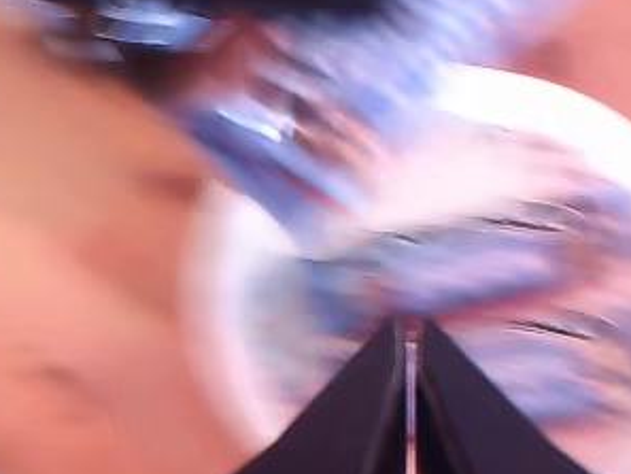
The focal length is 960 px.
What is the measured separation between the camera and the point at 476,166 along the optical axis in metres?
0.415

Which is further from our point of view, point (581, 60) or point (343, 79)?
point (581, 60)

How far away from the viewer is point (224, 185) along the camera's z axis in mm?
442

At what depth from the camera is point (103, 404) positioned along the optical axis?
1.322ft

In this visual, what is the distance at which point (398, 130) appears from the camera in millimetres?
206

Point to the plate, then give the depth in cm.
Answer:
[232, 273], 38.3 cm

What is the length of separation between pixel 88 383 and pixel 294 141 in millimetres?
230

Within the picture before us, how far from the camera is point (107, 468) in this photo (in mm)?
391

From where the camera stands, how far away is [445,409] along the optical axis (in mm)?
104

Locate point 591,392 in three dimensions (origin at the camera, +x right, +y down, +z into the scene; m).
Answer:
(0.100, 0.056, 0.347)

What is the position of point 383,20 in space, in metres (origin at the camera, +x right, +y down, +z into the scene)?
(0.015, -0.047, 0.205)

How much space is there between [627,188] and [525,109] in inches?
2.15

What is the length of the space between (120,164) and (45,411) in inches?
4.52

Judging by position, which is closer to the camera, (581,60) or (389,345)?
(389,345)

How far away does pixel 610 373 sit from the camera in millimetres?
349

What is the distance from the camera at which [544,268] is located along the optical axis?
14.69 inches

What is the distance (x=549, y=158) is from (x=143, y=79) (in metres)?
0.191
